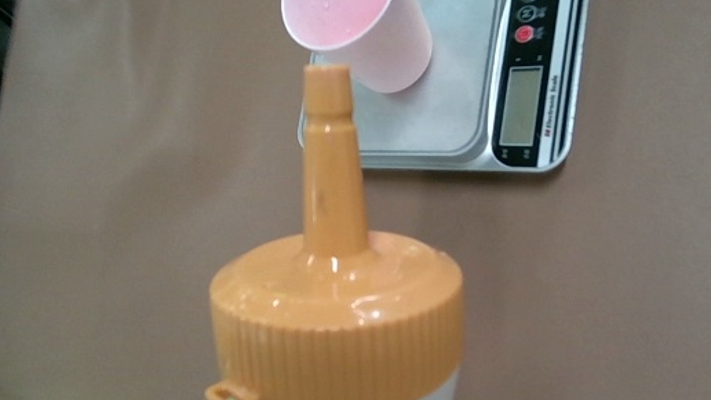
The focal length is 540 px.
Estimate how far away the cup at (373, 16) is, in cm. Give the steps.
Physical size ~ 8.6 cm
Edges: (283, 16), (425, 16)
Size in pixels = 425 - 283 = 142 px
Distance = focal length * physical size / size in pixels = 540 * 8.6 / 142 = 32.7 cm
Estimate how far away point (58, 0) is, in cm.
62.5
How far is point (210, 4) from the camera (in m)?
0.516
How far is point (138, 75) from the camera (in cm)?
54.8
